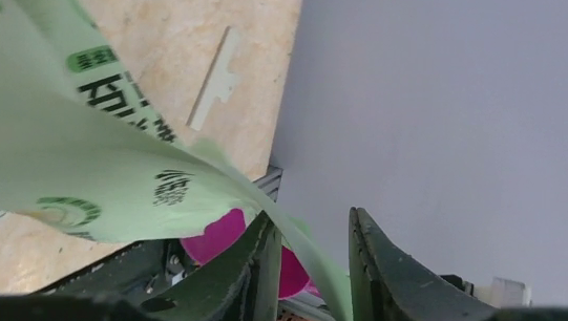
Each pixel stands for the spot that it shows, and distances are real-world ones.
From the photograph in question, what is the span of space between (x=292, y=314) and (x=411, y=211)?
1.204 feet

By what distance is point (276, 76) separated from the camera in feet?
2.728

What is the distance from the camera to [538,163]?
795 millimetres

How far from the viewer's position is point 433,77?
84.0 centimetres

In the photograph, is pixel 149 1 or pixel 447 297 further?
pixel 149 1

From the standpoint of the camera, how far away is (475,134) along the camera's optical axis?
82.9cm

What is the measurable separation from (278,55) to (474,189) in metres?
0.448

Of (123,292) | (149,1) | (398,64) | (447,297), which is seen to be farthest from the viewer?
(398,64)

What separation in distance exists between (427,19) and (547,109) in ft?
0.885

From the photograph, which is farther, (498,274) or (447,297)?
(498,274)

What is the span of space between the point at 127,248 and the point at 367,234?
0.507 m

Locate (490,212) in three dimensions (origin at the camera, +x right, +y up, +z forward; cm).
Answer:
(39.8, -10.0, 84.5)

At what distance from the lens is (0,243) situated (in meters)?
0.400

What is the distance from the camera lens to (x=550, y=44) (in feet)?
2.467

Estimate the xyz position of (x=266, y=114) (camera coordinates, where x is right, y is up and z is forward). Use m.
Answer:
(-0.031, 0.084, 0.844)

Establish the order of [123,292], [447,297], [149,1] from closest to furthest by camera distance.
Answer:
[447,297] → [149,1] → [123,292]

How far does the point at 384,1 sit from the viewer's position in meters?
0.848

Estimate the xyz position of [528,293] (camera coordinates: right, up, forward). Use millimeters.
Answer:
(188, -102, 335)

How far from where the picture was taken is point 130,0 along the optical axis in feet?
1.478

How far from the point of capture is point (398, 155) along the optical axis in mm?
894

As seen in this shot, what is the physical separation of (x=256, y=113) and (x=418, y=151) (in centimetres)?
32.7

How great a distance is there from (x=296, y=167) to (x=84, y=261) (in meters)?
0.552

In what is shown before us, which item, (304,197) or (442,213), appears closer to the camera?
(442,213)
